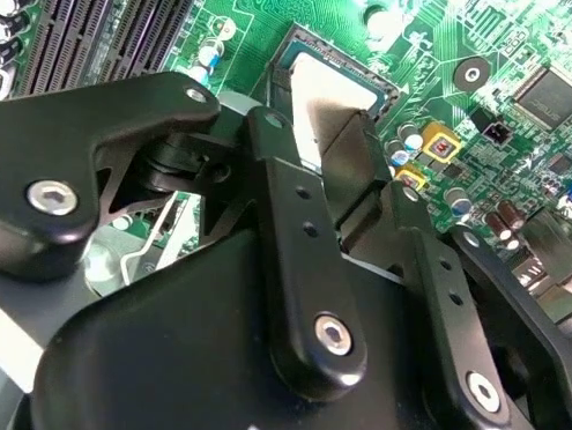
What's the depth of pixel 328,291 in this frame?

75 mm

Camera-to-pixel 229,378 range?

62 mm

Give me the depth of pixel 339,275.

80 mm

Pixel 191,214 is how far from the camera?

169 mm

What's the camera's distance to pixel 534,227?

184 mm

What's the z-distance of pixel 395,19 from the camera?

136 mm

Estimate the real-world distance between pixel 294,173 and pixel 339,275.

27 mm

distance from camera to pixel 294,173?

97 mm

